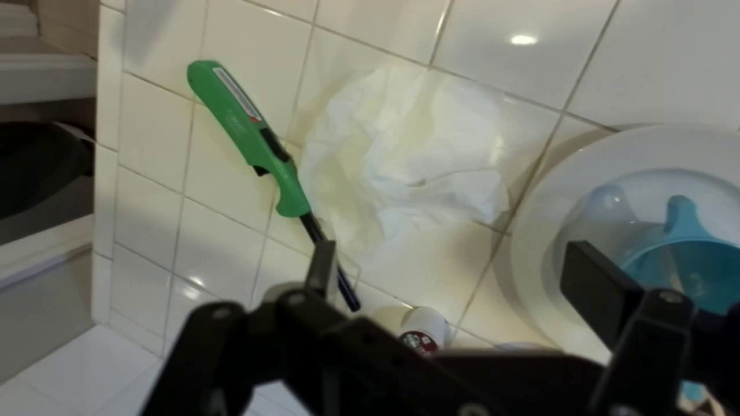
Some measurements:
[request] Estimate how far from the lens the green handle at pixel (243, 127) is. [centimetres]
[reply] 39.9 cm
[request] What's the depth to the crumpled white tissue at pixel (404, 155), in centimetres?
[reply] 37.6 cm
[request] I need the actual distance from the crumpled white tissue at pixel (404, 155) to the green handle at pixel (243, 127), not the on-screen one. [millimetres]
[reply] 154 mm
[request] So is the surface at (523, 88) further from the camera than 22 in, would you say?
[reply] Nope
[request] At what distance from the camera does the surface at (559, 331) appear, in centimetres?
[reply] 36.3 cm
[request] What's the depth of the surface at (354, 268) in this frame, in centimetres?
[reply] 43.5 cm
